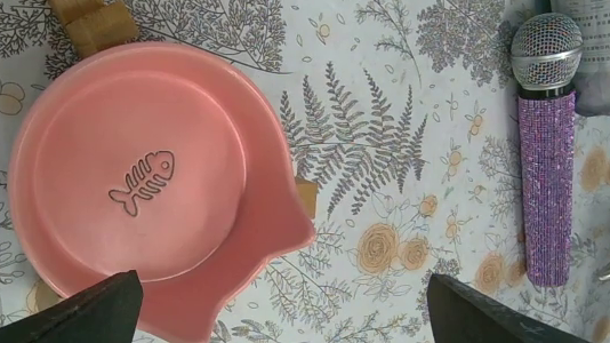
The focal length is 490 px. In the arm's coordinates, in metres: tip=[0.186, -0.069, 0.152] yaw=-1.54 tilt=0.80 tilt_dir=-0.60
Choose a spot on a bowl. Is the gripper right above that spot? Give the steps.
Bowl: at (153, 189)
Going straight down, the gripper lands at: (162, 205)
Offset right in the image ≈ -0.004 m
Offset up in the image ≈ 0.009 m
Image right, in the arm's axes = (cos(yaw), sin(yaw)) = (cos(-1.54), sin(-1.54)) = (0.031, -1.000)
Image up, in the arm's axes = (-sin(yaw), cos(yaw)) = (1.000, 0.031)
Move = offset right × image right + offset up × image up = -0.004 × (0.031, -1.000) + 0.009 × (1.000, 0.031) = (0.009, 0.004) m
Target = tip + move = (0.186, -0.069) + (0.009, 0.004) = (0.195, -0.065) m
Distance to move = √(0.009² + 0.004²) = 0.010 m
Lined up (within 0.02 m)? 0.010 < 0.02, so yes
